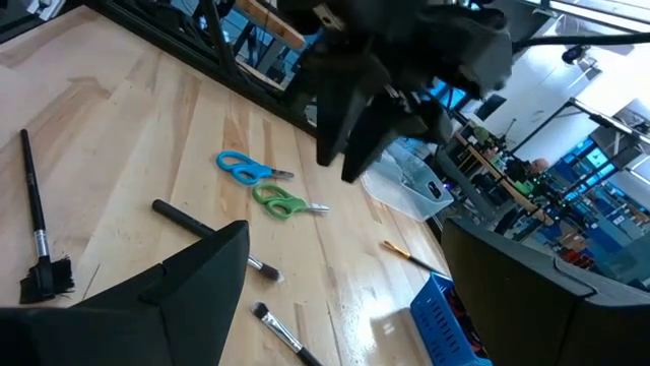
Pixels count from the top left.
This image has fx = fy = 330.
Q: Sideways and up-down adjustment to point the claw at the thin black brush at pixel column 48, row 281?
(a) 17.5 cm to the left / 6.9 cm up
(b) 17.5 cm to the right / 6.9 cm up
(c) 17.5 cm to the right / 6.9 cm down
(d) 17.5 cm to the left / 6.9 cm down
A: (d) 17.5 cm to the left / 6.9 cm down
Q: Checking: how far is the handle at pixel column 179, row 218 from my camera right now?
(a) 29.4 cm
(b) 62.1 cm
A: (a) 29.4 cm
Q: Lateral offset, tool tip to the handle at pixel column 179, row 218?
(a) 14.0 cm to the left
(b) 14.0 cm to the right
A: (a) 14.0 cm to the left
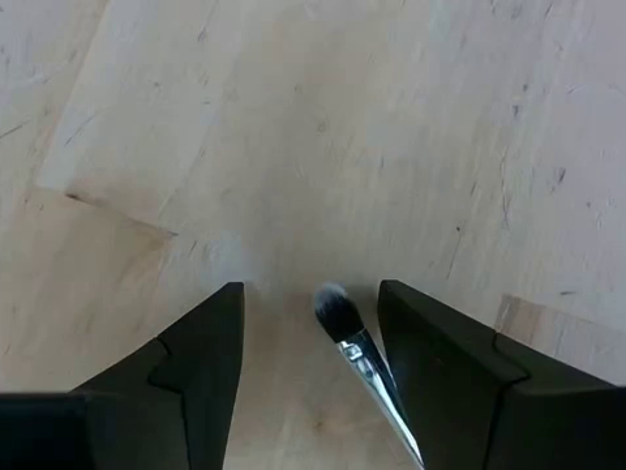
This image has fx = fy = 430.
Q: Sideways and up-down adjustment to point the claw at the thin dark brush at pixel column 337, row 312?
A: 0.4 cm to the right / 0.2 cm down
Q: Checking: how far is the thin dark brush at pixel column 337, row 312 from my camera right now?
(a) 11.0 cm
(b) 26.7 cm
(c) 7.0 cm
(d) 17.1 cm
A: (a) 11.0 cm
